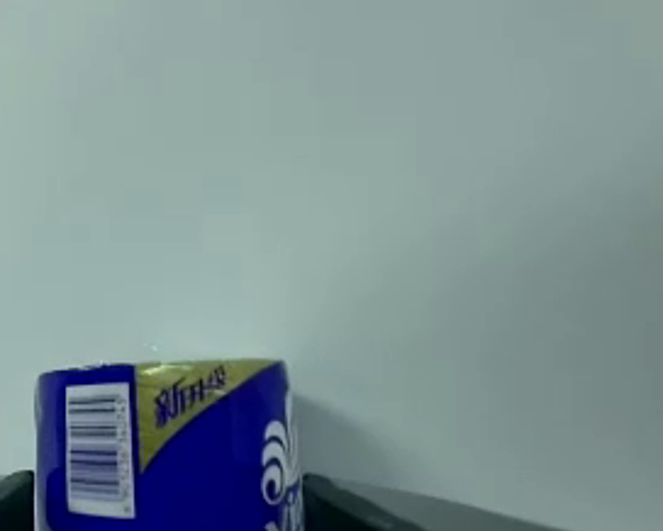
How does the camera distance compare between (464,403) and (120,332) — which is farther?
(120,332)

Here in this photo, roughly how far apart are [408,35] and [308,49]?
0.05 metres

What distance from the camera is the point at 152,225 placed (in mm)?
203

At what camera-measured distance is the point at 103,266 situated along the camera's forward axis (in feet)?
0.70

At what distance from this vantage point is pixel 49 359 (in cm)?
21.9

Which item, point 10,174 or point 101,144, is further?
point 10,174

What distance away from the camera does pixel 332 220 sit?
0.564ft

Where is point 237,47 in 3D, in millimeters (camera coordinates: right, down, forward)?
(-46, -131, 203)

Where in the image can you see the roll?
(169,524)

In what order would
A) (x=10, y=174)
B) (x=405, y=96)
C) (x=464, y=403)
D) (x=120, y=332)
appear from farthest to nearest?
(x=10, y=174) > (x=120, y=332) > (x=405, y=96) > (x=464, y=403)

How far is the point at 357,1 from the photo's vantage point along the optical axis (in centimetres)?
18.3

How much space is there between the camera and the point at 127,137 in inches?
8.75

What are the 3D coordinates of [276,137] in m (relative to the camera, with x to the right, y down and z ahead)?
(-0.025, -0.065, 0.186)

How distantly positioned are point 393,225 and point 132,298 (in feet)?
0.50

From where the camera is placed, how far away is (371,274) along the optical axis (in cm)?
16.3

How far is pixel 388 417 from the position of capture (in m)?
0.15

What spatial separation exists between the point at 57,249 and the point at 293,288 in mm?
202

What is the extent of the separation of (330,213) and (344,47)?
86mm
